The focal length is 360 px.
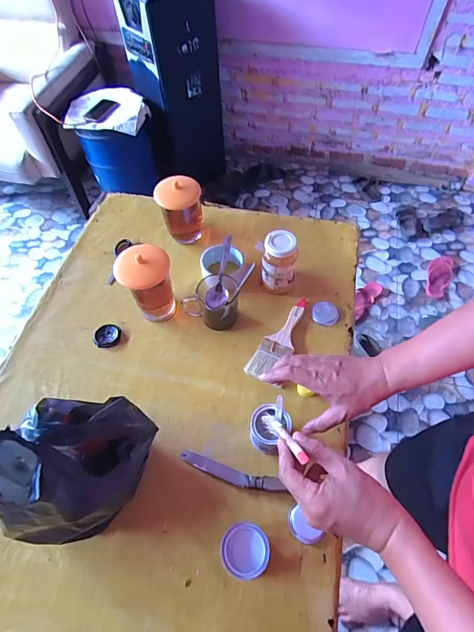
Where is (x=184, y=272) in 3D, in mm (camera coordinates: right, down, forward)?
(-106, -86, 732)

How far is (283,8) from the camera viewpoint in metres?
1.54

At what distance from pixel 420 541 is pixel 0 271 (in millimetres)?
1928

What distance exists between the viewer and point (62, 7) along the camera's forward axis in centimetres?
160.3

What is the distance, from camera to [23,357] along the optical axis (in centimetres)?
63.2

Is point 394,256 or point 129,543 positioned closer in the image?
point 129,543

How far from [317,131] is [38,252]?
151.9 centimetres

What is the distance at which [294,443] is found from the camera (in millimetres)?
401

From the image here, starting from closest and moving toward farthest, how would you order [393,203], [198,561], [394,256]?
[198,561] < [394,256] < [393,203]

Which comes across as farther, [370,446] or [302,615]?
[370,446]

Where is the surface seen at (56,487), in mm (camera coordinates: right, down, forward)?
(-177, 169, 359)

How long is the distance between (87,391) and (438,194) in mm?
1965

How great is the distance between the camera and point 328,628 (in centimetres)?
43.3

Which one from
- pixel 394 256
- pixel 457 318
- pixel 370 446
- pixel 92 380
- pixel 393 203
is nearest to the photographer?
pixel 457 318

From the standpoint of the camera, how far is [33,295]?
5.323ft

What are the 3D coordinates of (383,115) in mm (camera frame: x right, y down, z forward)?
(714, -972, 1770)

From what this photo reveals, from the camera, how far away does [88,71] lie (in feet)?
5.73

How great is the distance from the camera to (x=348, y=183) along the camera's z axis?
1937mm

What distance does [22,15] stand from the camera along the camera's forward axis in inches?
64.62

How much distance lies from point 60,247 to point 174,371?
4.788ft

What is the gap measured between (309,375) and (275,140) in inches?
72.59

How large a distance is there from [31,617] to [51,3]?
6.975 feet

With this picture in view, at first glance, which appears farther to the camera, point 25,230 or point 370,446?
point 25,230
